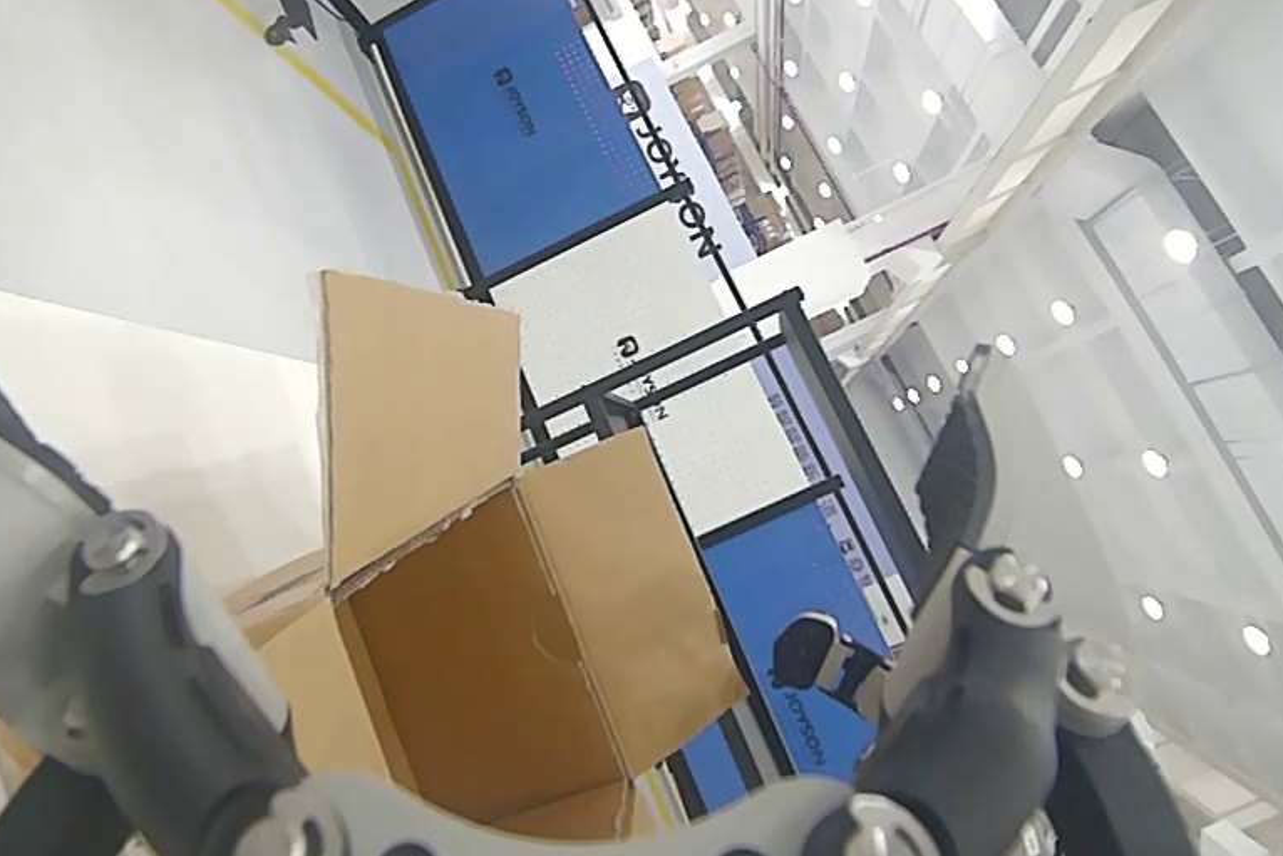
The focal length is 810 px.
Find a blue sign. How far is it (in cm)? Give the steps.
Pixel: (516, 113)
Edge pixels: (428, 149), (598, 67)
Size in pixels = √((598 − 428)² + (149 − 67)²) = 189 px
Actual size ≈ 86.5 cm
Depth = focal length × actual size ÷ size in pixels = 810 × 86.5 ÷ 189 = 370.7 cm
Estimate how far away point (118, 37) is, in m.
1.850
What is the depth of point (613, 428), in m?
1.322
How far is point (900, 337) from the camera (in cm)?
654.5
